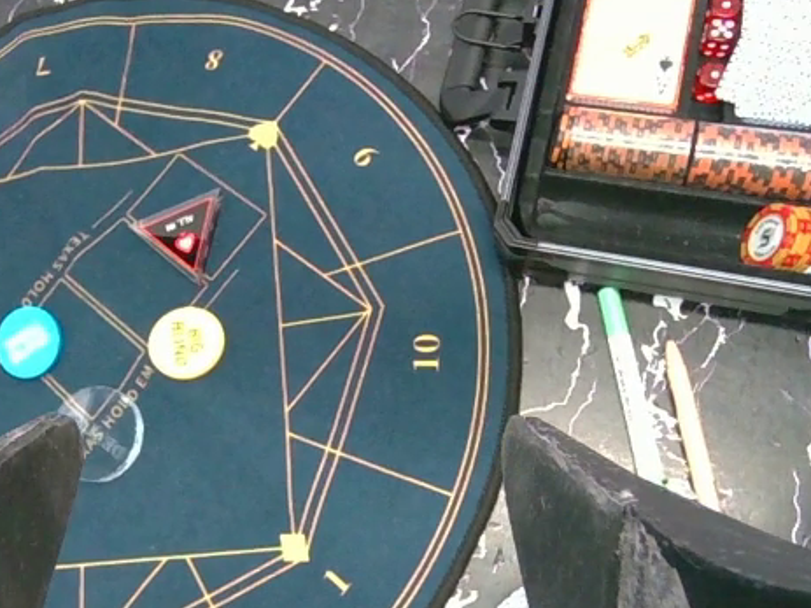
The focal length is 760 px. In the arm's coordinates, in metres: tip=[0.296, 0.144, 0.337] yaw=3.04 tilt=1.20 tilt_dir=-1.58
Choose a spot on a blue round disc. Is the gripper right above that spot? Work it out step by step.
Blue round disc: pixel (27, 342)
Where the gripper would land: (436, 534)
Gap right in the image ≈ -0.274 m
Gap up in the image ≈ 0.136 m
Image right, in the arm's axes = (cos(yaw), sin(yaw)) = (cos(3.04), sin(3.04)) = (-0.995, 0.101)
Image up, in the arm's axes = (-sin(yaw), cos(yaw)) = (-0.101, -0.995)
Move = gap right × image right + gap up × image up = -0.274 × (-0.995, 0.101) + 0.136 × (-0.101, -0.995) = (0.259, -0.163) m
Target = tip + move = (0.296, 0.144) + (0.259, -0.163) = (0.555, -0.019) m
Length of the move = √(0.259² + (-0.163)²) = 0.306 m
Lined up (within 0.02 m)? 0.306 ≥ 0.02, so no
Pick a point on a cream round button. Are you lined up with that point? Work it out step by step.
Cream round button: pixel (186, 335)
Where the gripper would land: (436, 534)
Gap right in the image ≈ -0.156 m
Gap up in the image ≈ 0.132 m
Image right, in the arm's axes = (cos(yaw), sin(yaw)) = (cos(3.04), sin(3.04)) = (-0.995, 0.101)
Image up, in the arm's axes = (-sin(yaw), cos(yaw)) = (-0.101, -0.995)
Move = gap right × image right + gap up × image up = -0.156 × (-0.995, 0.101) + 0.132 × (-0.101, -0.995) = (0.142, -0.147) m
Target = tip + move = (0.296, 0.144) + (0.142, -0.147) = (0.438, -0.003) m
Length of the move = √(0.142² + (-0.147)²) = 0.204 m
Lined up (within 0.02 m)? 0.204 ≥ 0.02, so no
